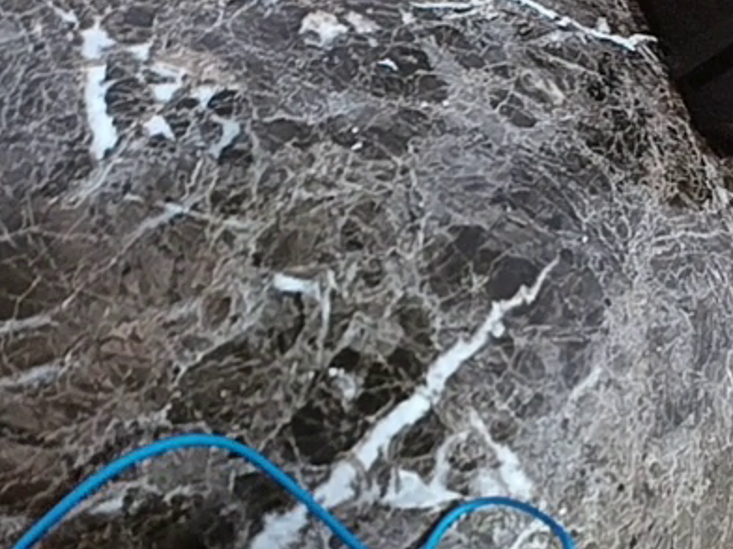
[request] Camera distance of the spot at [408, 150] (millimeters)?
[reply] Approx. 177 mm
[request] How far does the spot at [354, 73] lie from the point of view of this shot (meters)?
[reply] Approx. 0.178 m
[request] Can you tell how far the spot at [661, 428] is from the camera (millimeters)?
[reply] Approx. 189 mm
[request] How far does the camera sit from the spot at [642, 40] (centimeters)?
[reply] Approx. 28.4 cm
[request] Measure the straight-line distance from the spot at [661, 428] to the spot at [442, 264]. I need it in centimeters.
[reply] Approx. 9.4 cm
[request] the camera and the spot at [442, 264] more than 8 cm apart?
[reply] Yes
